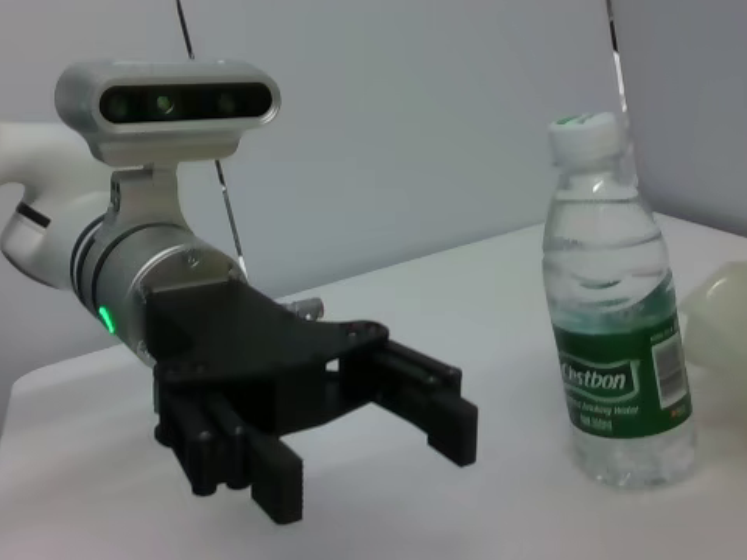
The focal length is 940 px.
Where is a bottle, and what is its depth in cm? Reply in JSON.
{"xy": [606, 271], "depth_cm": 42.9}
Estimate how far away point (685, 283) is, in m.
0.706
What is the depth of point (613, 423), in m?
0.446
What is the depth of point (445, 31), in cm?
89.1
